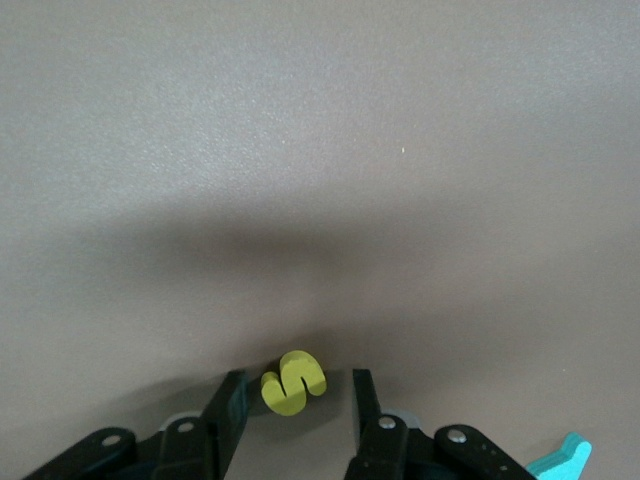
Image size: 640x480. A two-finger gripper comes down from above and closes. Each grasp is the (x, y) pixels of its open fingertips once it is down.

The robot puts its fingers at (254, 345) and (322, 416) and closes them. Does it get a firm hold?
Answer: Yes

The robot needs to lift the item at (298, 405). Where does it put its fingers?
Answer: [[261, 338], [321, 416]]

